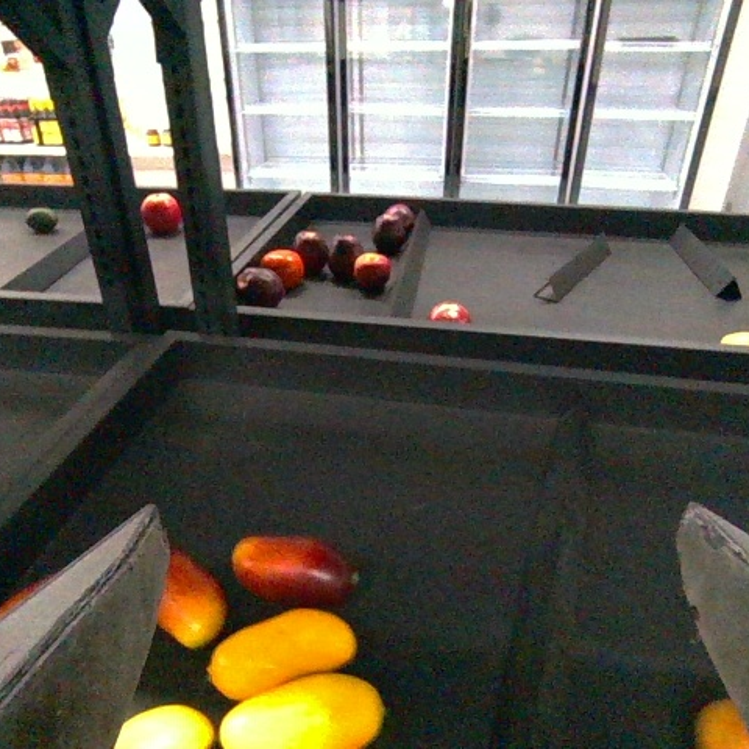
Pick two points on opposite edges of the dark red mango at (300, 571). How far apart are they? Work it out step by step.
Physical size ≈ 11.2 cm
Edge pixels: (233, 571), (353, 571)
Apparent size = 353 − 233 = 120 px
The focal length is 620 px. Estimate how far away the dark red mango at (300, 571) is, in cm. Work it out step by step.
Distance = focal length × physical size / apparent size = 620 × 11.2 / 120 = 57.9 cm
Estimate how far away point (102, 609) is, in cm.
7.8
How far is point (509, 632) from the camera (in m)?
0.552
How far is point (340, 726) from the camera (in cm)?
44.2
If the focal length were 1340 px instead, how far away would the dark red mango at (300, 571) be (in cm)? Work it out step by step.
Distance = focal length × physical size / apparent size = 1340 × 11.2 / 120 = 125.1 cm
